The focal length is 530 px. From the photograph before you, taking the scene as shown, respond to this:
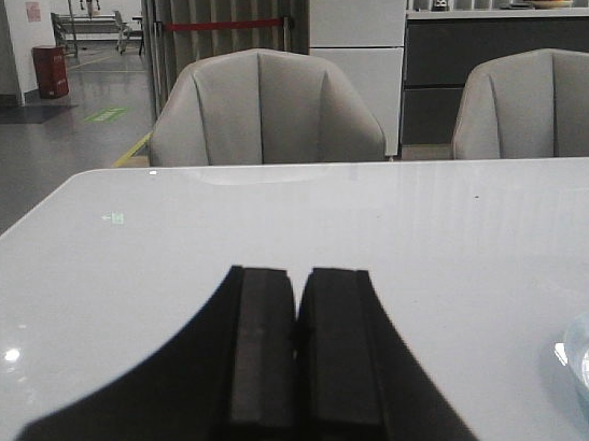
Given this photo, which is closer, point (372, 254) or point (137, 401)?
point (137, 401)

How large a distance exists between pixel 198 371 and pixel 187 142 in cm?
102.4

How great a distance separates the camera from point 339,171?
864 millimetres

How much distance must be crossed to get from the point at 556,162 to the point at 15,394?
0.836m

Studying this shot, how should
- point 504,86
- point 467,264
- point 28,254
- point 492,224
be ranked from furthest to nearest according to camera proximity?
point 504,86 → point 492,224 → point 28,254 → point 467,264

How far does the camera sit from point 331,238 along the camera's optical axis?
0.628 metres

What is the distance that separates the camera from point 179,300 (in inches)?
20.05

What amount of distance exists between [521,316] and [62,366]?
383 mm

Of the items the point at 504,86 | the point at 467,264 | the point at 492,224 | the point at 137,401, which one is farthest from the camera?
the point at 504,86

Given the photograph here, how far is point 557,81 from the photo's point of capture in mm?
1067

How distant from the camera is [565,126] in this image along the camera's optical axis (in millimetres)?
1064

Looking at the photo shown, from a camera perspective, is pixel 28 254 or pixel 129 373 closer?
pixel 129 373

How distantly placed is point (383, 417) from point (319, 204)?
660mm

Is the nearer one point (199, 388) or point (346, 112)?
point (199, 388)

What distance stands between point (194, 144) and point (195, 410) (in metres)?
1.043

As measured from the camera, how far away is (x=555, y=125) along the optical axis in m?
1.072

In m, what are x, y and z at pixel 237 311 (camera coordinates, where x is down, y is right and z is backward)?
(0.017, -0.010, -0.099)

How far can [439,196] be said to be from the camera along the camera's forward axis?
0.750 meters

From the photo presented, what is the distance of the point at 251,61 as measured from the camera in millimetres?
1145

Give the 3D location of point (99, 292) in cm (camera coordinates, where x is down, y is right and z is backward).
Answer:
(7.0, -19.1, -52.8)

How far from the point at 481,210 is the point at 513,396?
0.358m

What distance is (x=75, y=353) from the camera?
43.8 centimetres

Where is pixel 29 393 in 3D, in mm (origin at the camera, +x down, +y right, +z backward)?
(124, -191, -396)
